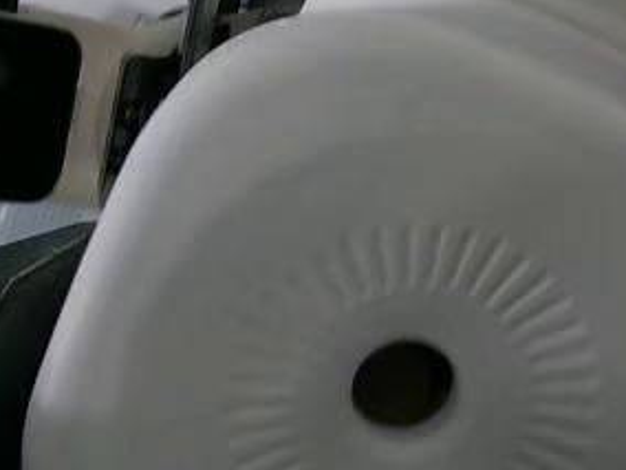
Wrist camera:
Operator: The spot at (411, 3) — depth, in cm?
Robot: 7.4 centimeters.
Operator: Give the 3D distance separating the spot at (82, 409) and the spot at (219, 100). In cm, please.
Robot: 2.6 centimeters.
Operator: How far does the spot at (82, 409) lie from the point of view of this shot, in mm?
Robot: 67 millimeters.
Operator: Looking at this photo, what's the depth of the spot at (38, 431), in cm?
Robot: 6.8 centimeters.
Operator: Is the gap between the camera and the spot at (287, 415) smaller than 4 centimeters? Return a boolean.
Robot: False
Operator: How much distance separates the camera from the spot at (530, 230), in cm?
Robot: 6.5 centimeters.
